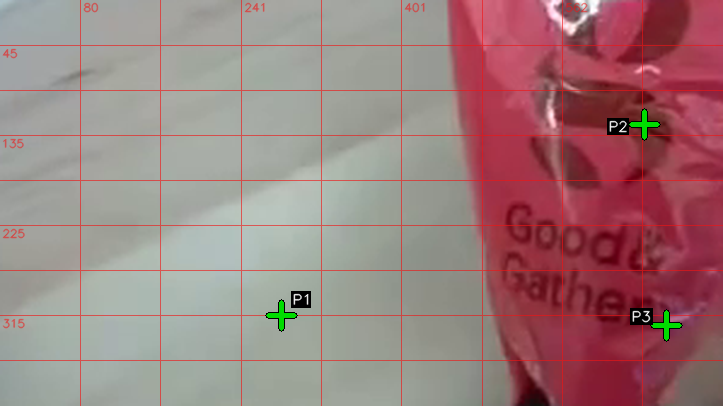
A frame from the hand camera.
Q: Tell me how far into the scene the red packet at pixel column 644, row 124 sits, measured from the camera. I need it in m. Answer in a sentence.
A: In this image, the depth of the red packet at pixel column 644, row 124 is roughly 0.074 m.
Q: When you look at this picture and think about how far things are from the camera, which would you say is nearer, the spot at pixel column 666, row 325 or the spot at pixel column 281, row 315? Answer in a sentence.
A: Between the spot at pixel column 666, row 325 and the spot at pixel column 281, row 315, the one that comes first in depth is the spot at pixel column 666, row 325.
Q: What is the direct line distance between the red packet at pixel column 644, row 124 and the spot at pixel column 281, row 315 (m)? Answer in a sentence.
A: A straight line from the red packet at pixel column 644, row 124 to the spot at pixel column 281, row 315 would be 0.083 m long.
